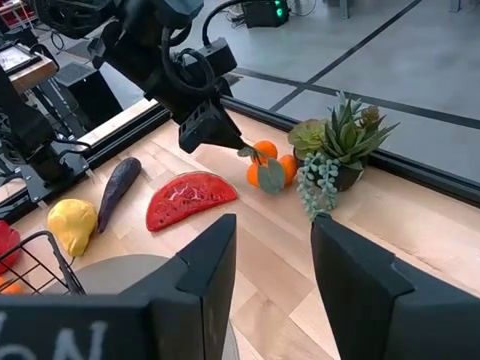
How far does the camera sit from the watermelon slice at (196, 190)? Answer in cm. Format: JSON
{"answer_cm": 51.4}
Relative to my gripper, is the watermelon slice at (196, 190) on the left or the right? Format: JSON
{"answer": "left"}
